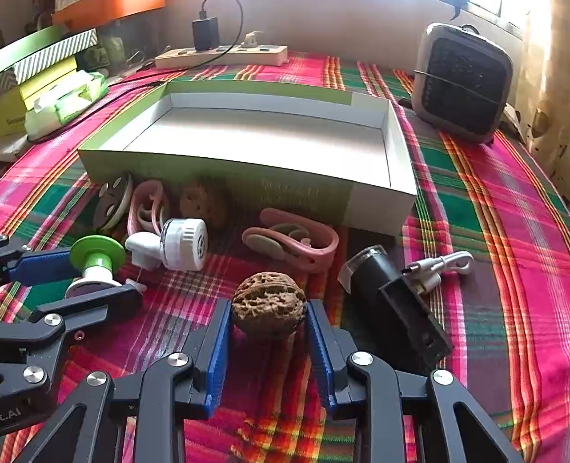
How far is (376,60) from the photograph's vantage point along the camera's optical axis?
0.484 meters

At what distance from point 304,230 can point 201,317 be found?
0.070 m

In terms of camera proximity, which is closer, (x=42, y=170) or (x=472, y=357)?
(x=472, y=357)

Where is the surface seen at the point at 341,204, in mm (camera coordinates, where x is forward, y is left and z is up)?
(152, -32, 15)

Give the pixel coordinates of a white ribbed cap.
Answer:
(184, 243)

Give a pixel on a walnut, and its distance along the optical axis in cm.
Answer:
[269,308], 10.0 cm

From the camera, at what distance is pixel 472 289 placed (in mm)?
140

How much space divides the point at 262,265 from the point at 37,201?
0.227 meters

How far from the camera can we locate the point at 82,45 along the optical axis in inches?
12.51

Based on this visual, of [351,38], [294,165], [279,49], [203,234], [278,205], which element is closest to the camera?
[203,234]

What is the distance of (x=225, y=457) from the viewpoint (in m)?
0.082

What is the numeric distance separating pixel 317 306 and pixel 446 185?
173 mm

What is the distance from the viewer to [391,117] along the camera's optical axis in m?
0.212

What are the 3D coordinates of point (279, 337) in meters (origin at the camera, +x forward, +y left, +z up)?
(0.105, 0.002, -0.043)

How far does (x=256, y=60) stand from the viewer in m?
0.405

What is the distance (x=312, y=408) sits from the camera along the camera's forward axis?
9.9cm

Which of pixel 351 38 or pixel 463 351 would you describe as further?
pixel 351 38

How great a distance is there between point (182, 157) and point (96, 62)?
1.900 feet

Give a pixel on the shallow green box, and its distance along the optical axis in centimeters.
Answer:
(224,172), 15.2 centimeters

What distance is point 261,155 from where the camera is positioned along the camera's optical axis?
0.695 feet
